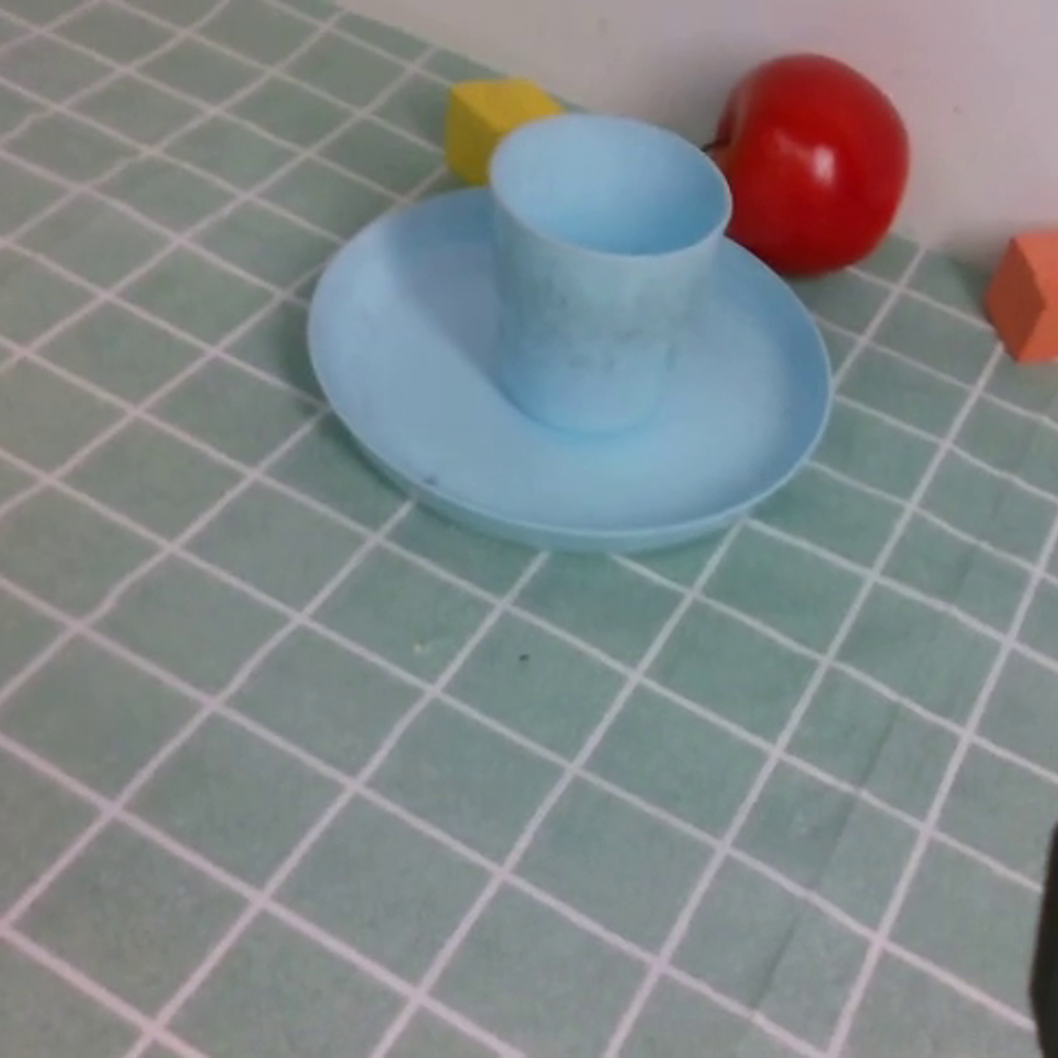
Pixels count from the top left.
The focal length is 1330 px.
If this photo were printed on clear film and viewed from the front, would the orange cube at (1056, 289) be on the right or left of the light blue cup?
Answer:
right
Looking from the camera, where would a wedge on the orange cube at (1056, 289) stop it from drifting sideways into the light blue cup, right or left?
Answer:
left
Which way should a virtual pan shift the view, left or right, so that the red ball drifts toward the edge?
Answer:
left
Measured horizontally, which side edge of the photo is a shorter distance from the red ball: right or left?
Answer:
right
